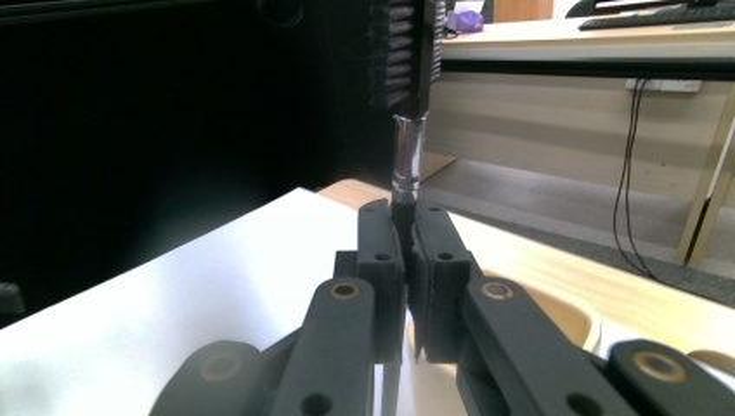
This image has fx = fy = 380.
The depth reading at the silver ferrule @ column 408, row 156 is 3.5 inches.
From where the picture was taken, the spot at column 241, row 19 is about 46.3 inches away.
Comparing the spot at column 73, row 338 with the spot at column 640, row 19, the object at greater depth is the spot at column 640, row 19.
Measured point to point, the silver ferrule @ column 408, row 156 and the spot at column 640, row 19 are 57.0 inches apart.
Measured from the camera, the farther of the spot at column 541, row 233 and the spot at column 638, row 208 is the spot at column 541, row 233.
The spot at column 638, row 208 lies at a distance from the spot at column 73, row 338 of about 60.5 inches.
